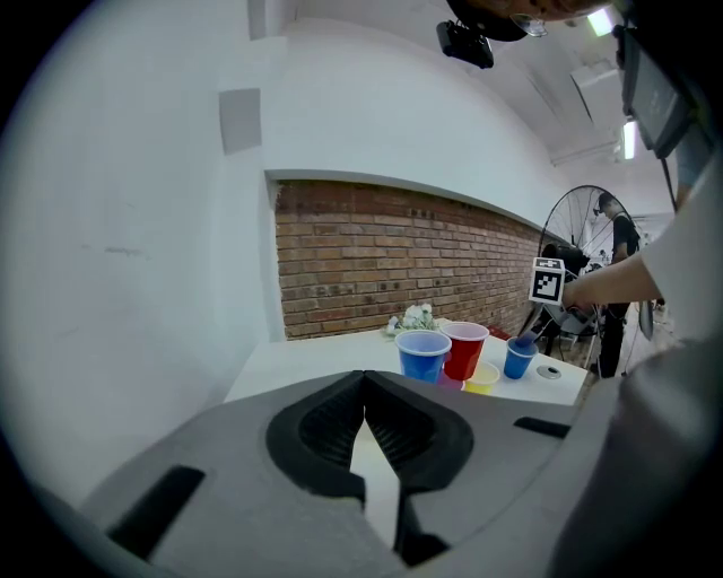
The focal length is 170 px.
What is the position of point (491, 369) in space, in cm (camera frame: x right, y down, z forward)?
(22.3, 14.0, 23.6)

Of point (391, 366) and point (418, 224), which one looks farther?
point (418, 224)

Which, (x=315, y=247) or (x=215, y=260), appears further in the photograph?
(x=315, y=247)

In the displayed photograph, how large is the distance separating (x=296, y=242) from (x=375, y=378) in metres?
0.76

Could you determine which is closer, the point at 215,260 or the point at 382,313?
the point at 215,260

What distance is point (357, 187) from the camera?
0.80 metres

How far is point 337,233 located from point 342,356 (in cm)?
56.8

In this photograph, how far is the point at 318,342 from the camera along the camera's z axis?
0.57 meters

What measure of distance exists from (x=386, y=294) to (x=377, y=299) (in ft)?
0.20

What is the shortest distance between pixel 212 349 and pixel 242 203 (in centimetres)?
48.4

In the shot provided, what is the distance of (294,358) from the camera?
1.497 feet

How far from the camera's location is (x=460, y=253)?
1.05m

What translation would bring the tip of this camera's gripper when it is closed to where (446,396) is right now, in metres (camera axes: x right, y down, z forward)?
(0.033, 0.000, -0.040)

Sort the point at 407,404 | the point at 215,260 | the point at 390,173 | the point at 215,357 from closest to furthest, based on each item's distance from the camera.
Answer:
the point at 407,404
the point at 215,357
the point at 215,260
the point at 390,173

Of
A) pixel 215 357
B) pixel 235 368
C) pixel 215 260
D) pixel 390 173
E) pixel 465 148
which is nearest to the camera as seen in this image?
pixel 215 357

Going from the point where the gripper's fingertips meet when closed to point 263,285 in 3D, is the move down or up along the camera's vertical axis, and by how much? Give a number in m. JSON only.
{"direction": "up", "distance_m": 0.066}

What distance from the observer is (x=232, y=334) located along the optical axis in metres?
0.51

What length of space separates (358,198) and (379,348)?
716mm

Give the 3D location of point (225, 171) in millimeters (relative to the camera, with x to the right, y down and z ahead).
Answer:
(-493, -425, 442)

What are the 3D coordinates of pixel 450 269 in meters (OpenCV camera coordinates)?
(0.568, -0.126, 1.029)

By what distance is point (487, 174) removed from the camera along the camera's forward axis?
878mm

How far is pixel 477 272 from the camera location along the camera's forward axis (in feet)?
3.68

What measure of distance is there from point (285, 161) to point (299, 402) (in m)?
0.78

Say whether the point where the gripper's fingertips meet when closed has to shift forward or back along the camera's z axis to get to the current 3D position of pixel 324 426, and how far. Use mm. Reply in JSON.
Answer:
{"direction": "back", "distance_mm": 44}

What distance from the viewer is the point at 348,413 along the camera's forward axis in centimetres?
8.5

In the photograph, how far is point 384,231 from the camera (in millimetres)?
868

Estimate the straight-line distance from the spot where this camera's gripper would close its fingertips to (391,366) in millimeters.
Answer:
340
